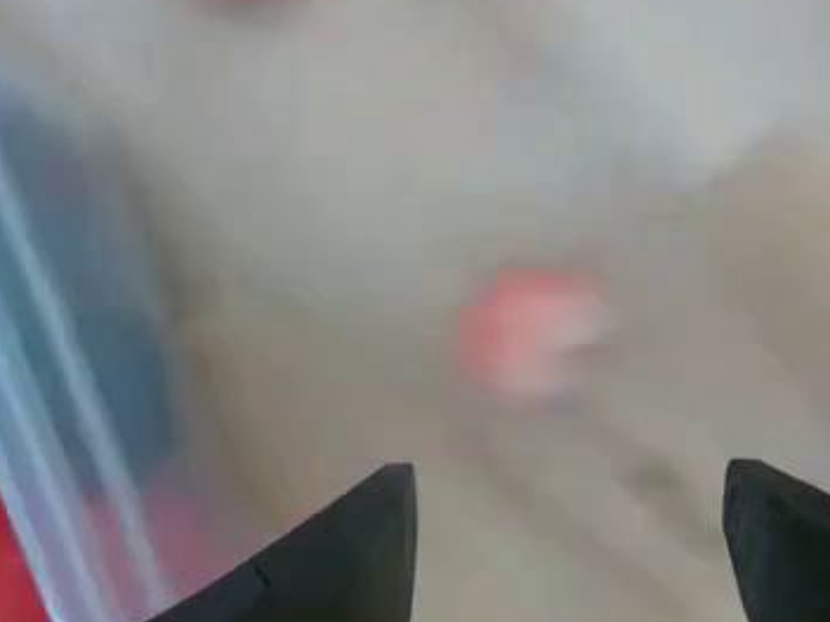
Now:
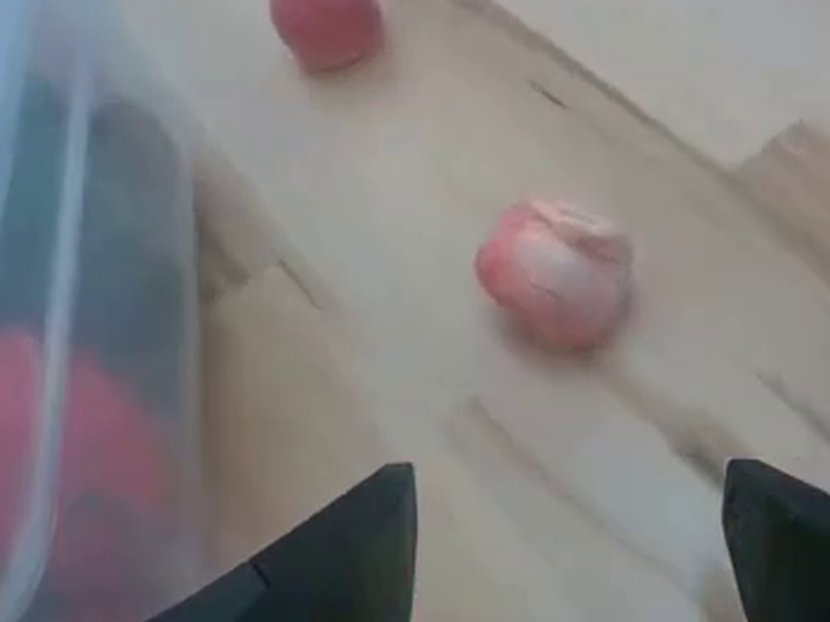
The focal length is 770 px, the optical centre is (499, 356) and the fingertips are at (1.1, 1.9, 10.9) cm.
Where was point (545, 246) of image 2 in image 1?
[532, 333]
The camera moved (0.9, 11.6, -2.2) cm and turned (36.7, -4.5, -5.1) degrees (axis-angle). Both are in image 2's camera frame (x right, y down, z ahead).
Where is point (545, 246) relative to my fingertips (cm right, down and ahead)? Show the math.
In image 1: (532, 333)
Lens distortion: small
Corrected for the turn = (532, 333) rotated by (-36.7, 4.5, 5.1) degrees = (586, 904)
Shift in y = 904 - 246 = 658 px
Pixels from centre = 904 - 356 = 548 px
Depth = (focal length * move down - pixels from centre * move ahead) / shift = (770 * 11.6 - 548 * (-2.2)) / 658 = (8932 - (-1205.6)) / 658 = 10137.6 / 658 = 15.4 cm
Right of the camera = (x - centre x) * depth / focal length = (545 - 499) * 15.4 / 770 = 0.9 cm
Down from the camera = (y - centre y) * depth / focal length = (246 - 356) * 15.4 / 770 = -2.2 cm
Offset = (right, down, depth) - fingertips = (0.9, -2.2, 15.4) - (1.1, 1.9, 10.9) = (-0.2, -4.1, 4.5) cm
Would closing now pinch that exact spot? no
